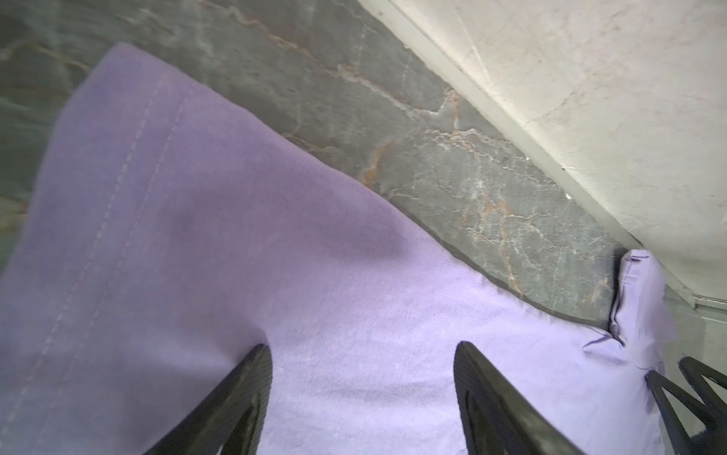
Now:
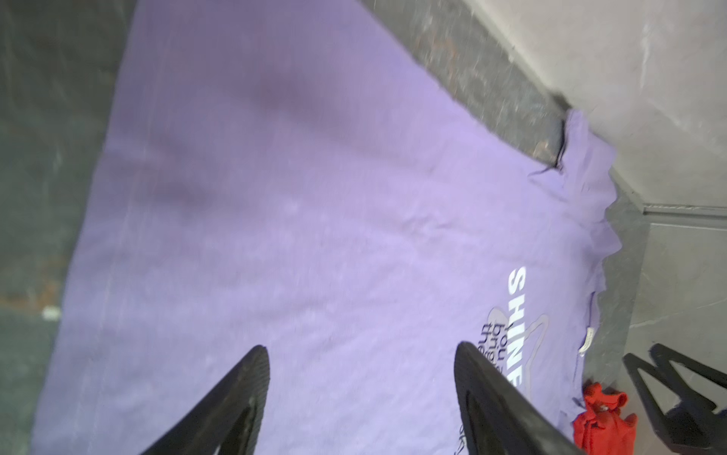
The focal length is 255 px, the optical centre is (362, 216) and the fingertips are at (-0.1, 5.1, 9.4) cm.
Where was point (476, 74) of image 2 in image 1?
[532, 229]
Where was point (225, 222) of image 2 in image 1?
out of view
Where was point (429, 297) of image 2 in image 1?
out of view
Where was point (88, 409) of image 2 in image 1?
out of view
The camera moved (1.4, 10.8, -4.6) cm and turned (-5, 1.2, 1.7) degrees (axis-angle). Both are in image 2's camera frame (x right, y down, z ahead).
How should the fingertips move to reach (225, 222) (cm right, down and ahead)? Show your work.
Match in image 1: out of view, so can't triangulate
Estimated depth: about 13.9 cm
Right of the camera = (x - centre x) * depth / focal length = (225 - 362) * 13.9 / 255 = -7.5 cm
Down from the camera = (y - centre y) * depth / focal length = (222 - 216) * 13.9 / 255 = 0.3 cm
Offset = (right, down, depth) - fingertips = (-7.5, 0.3, 13.9) - (-0.1, 5.1, 9.4) = (-7.4, -4.8, 4.5) cm
Between the fingers? no
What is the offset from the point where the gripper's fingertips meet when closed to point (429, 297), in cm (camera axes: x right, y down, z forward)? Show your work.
Match in image 1: out of view, so can't triangulate
Estimated depth: about 22.3 cm
Right of the camera: about 5.8 cm
Down from the camera: about 6.6 cm
Offset = (right, down, depth) - fingertips = (5.8, 6.6, 22.3) - (-0.1, 5.1, 9.4) = (5.9, 1.5, 12.9) cm
Between the fingers? no
